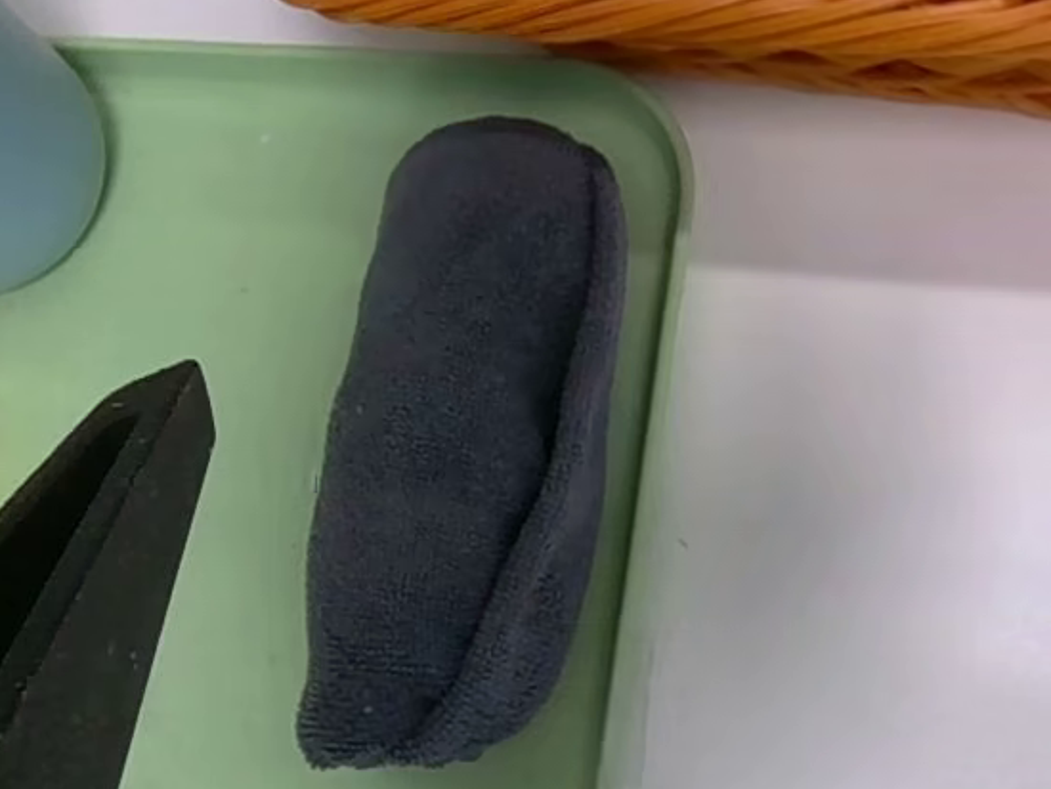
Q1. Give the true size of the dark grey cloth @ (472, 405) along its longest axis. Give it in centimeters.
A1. 12.4 centimeters end to end.

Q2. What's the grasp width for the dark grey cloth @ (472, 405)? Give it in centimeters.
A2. Something like 5.3 centimeters.

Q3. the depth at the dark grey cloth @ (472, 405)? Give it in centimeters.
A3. It's about 22.7 centimeters away.

